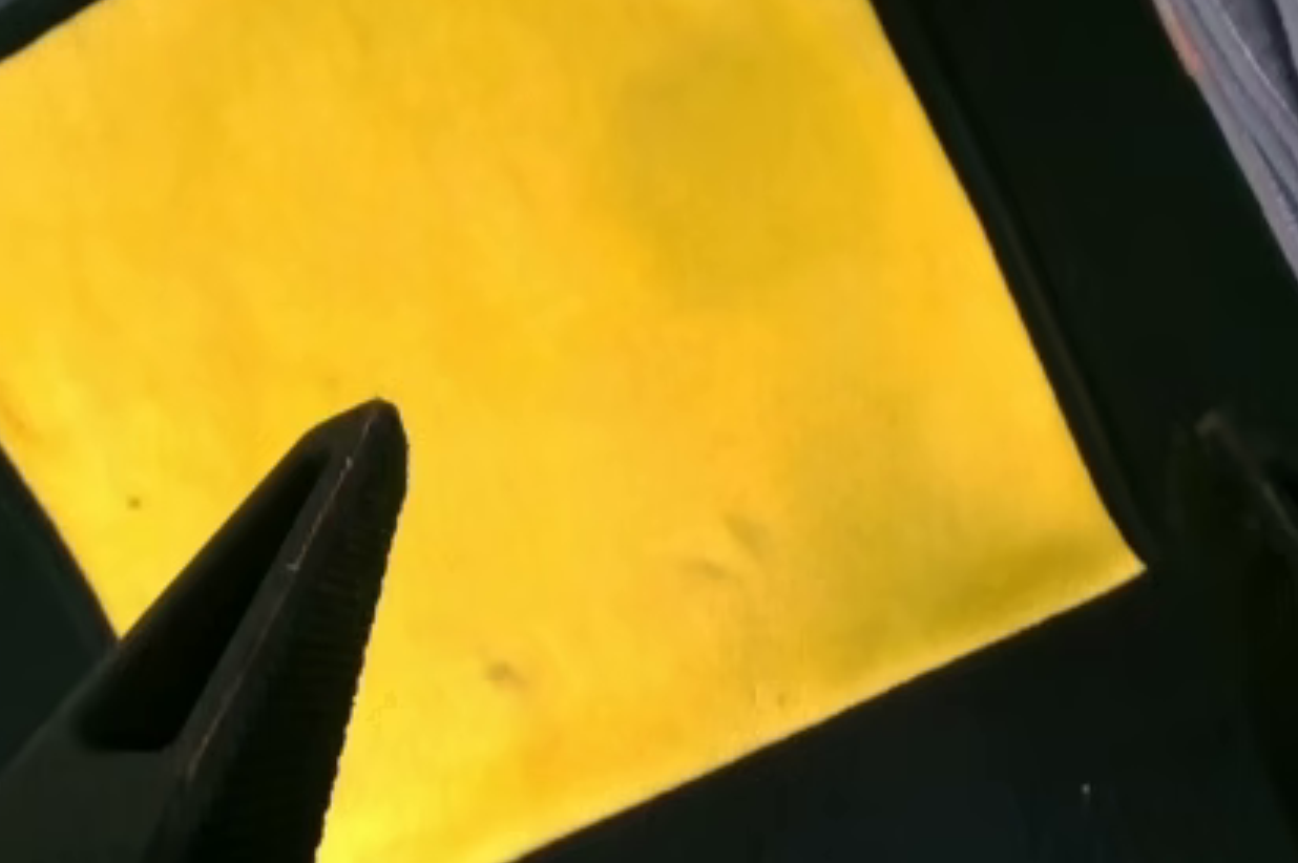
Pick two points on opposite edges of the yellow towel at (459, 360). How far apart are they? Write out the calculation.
Physical size ≈ 27.5 cm
Opposite edges: (69, 544), (930, 139)
Size in pixels = √((930 − 69)² + (544 − 139)²) = 951 px
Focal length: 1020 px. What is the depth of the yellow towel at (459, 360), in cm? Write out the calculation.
Distance = focal length × physical size / size in pixels = 1020 × 27.5 / 951 = 29.5 cm
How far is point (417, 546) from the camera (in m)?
0.30
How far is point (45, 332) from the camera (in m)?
0.29
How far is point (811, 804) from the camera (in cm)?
30.0
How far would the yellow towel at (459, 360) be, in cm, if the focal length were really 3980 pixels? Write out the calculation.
Distance = focal length × physical size / size in pixels = 3980 × 27.5 / 951 = 115.1 cm
